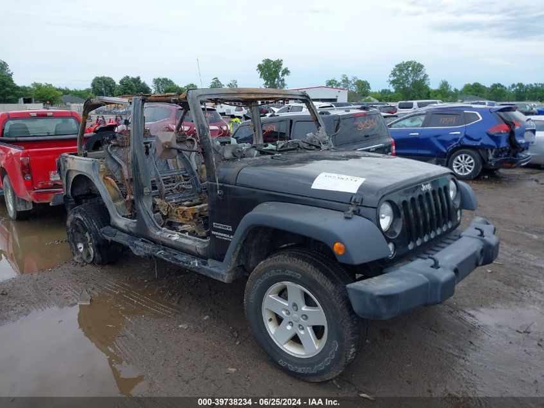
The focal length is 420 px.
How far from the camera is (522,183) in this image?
937 centimetres

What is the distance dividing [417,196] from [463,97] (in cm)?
6870

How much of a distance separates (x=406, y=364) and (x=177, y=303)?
2.22 metres

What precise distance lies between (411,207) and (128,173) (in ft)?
10.1

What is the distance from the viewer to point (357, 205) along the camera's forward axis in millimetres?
2680

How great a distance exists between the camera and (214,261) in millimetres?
3515

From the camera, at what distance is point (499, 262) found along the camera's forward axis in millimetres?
4967

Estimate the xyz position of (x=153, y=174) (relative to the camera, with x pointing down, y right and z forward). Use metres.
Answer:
(-0.32, -1.31, 4.64)

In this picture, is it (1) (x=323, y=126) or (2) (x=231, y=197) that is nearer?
(2) (x=231, y=197)

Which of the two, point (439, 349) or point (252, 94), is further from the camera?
point (252, 94)

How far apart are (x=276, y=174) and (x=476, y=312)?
91.7 inches

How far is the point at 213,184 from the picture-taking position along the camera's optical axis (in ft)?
11.2

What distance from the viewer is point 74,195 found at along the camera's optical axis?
5.43 m

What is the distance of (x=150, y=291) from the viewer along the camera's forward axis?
14.7ft

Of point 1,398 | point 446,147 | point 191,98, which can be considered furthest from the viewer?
point 446,147

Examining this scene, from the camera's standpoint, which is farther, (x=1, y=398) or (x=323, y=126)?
(x=323, y=126)

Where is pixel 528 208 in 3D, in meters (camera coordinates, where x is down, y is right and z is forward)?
(0.08, 4.45, 7.25)

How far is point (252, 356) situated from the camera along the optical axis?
10.6 feet

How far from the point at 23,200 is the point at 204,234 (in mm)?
4704

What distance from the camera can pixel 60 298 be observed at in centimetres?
443

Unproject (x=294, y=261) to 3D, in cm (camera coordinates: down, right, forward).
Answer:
(38, 15, 280)

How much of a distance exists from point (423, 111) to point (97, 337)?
9.39 m

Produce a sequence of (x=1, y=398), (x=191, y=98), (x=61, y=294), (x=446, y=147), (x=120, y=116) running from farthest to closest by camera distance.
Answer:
(x=446, y=147) → (x=120, y=116) → (x=61, y=294) → (x=191, y=98) → (x=1, y=398)
